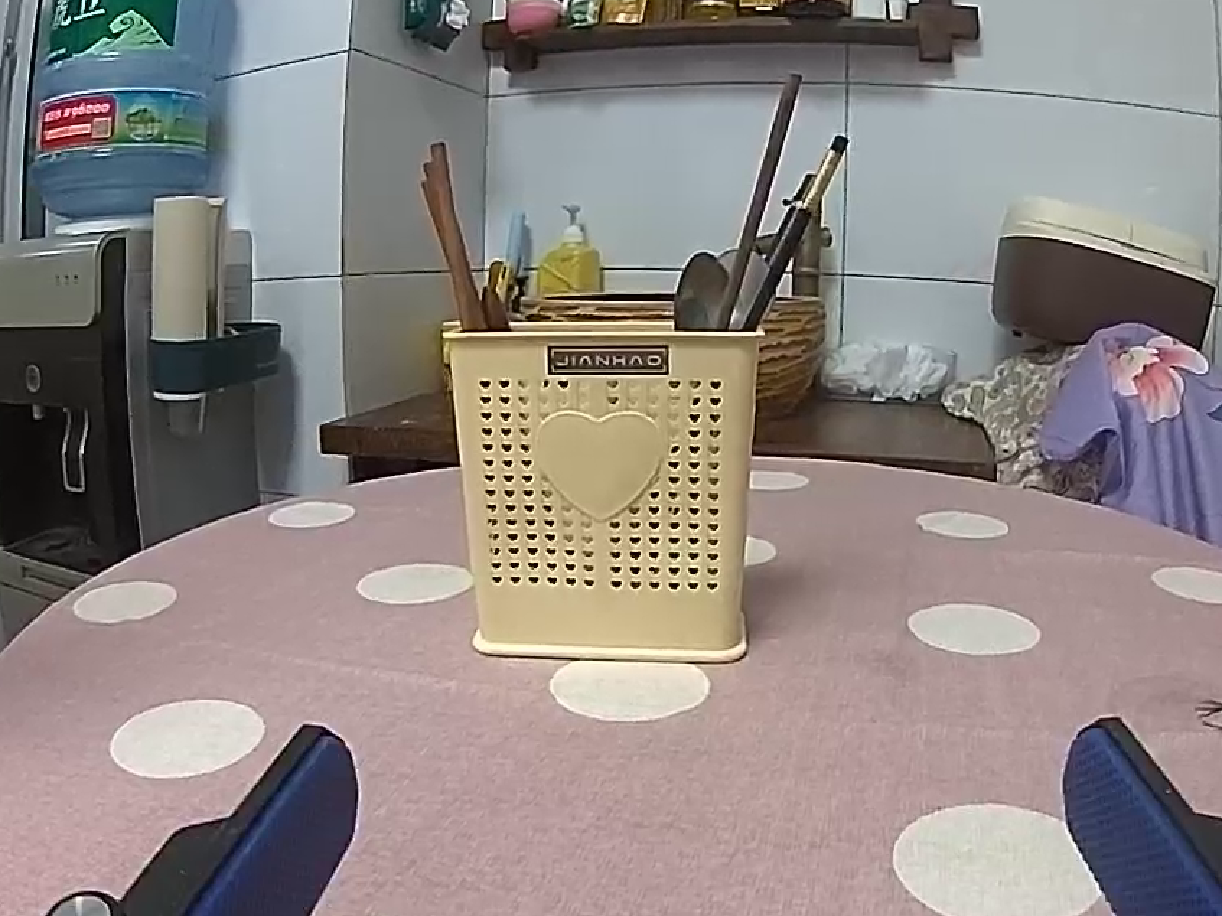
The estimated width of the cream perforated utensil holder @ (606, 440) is 5.1 inches.
